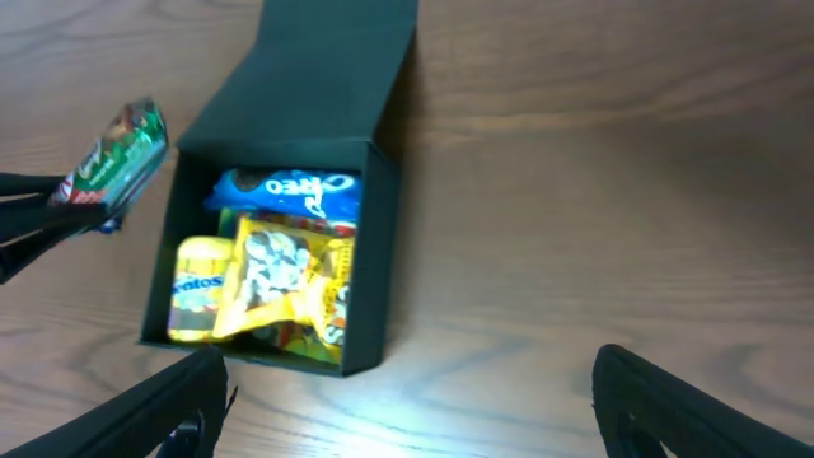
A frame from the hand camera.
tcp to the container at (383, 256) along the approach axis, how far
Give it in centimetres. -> Around 24.8 cm.
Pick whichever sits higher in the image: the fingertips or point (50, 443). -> The fingertips.
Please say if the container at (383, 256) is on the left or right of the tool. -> Left.
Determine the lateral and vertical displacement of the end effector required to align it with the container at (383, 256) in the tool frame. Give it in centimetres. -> Left by 1.9 cm and down by 10.3 cm.
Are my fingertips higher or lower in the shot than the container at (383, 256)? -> Lower.
